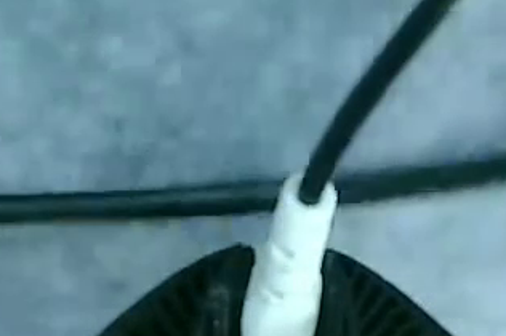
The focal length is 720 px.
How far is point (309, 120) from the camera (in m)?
0.117
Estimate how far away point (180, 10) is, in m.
0.105
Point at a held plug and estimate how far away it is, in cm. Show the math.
Location: (271, 319)
Edge pixels: (243, 315), (315, 327)
Size in pixels = √((315 - 243)² + (327 - 315)²) = 73 px
Actual size ≈ 1.2 cm
Depth = focal length × actual size / size in pixels = 720 × 1.2 / 73 = 11.8 cm
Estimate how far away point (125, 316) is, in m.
0.107
